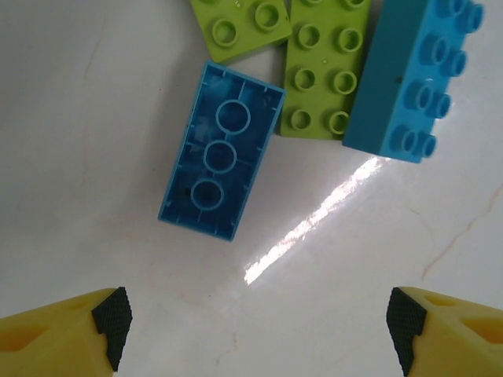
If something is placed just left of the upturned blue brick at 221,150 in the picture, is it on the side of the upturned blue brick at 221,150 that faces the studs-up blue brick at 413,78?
no

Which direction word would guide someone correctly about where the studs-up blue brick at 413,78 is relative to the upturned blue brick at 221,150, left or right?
right

